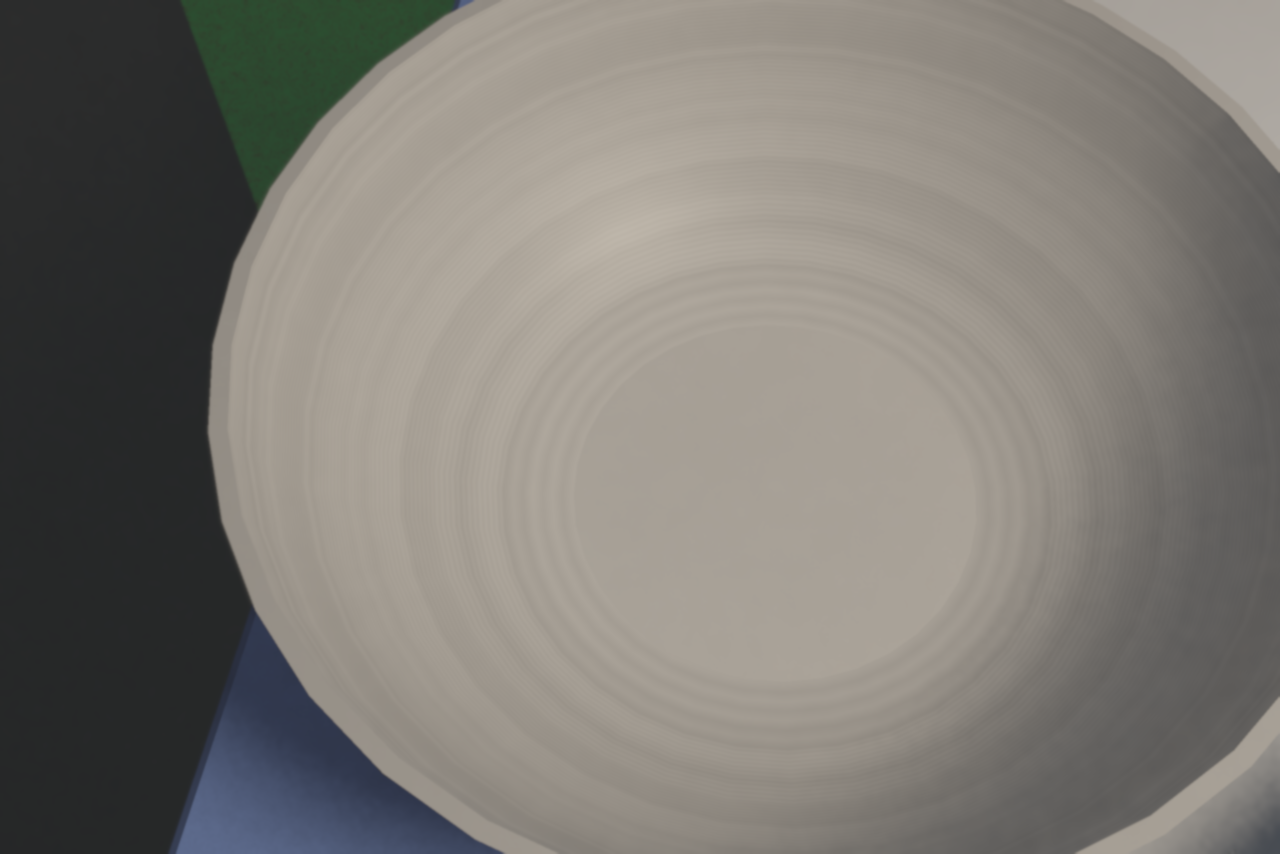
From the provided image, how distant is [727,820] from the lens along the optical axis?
0.851 ft

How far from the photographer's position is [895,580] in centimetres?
29.6

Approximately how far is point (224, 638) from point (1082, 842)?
27.24 inches

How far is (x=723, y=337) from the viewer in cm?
32.3

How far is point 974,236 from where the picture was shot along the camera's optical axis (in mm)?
320

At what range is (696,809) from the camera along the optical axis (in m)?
0.261

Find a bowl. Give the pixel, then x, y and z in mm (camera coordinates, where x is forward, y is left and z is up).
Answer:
[771, 426], at (313, -26, 0)

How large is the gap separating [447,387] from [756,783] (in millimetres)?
95

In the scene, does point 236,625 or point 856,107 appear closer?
point 856,107

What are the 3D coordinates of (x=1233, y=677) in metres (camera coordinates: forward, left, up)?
(0.247, -0.091, -0.038)

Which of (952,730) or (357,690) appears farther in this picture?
(952,730)

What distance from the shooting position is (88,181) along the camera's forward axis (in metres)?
0.627

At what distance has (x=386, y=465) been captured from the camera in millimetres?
291

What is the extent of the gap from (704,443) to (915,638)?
0.055 metres

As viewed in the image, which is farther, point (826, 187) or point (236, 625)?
point (236, 625)

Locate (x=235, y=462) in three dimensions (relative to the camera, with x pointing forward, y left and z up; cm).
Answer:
(25.1, 6.3, -0.6)

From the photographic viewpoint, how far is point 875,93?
1.050 feet

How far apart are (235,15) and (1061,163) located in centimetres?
142.7
